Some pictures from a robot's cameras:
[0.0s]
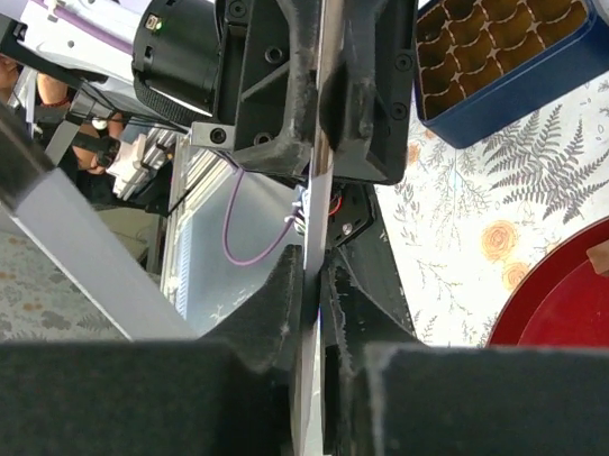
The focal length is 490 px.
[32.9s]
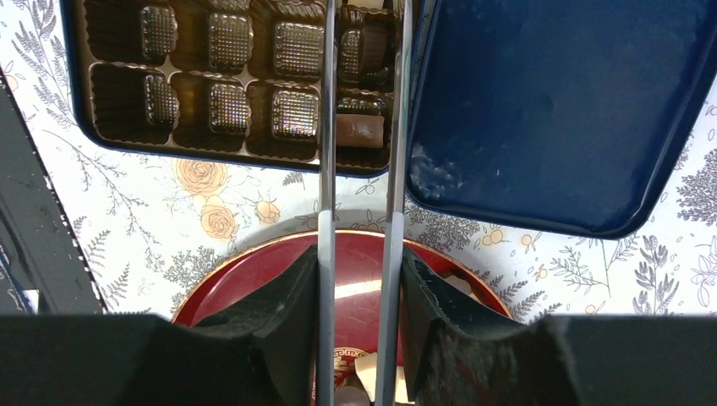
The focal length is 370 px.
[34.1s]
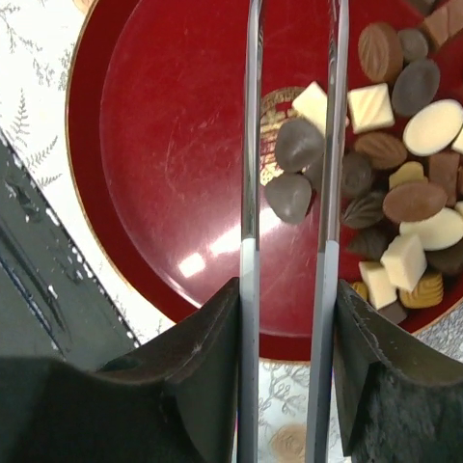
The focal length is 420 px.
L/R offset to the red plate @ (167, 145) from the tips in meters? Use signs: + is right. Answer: -0.086
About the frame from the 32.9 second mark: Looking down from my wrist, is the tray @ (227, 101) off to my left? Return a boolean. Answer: True
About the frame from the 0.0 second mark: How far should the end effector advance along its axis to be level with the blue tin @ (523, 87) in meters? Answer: 0.278
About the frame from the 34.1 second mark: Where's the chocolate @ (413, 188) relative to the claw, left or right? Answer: right
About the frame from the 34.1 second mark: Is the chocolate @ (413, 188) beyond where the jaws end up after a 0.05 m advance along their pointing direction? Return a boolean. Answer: True
